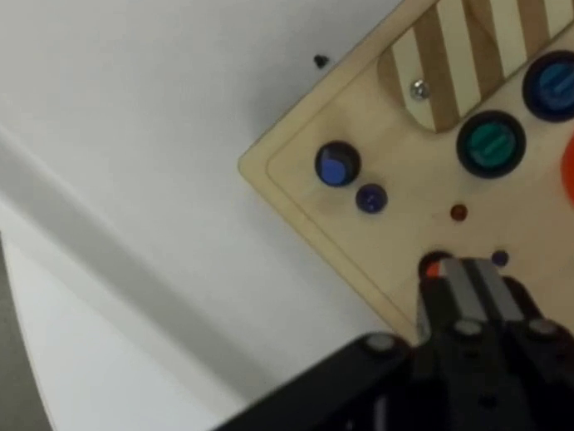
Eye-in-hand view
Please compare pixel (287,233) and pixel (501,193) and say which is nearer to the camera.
Pixel (501,193).
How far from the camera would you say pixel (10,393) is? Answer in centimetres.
Approximately 124 centimeters.
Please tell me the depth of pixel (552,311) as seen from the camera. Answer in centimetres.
Approximately 21 centimeters.
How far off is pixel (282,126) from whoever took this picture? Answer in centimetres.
Approximately 21 centimeters.
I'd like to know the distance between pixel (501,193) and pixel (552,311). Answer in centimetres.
Approximately 5 centimeters.
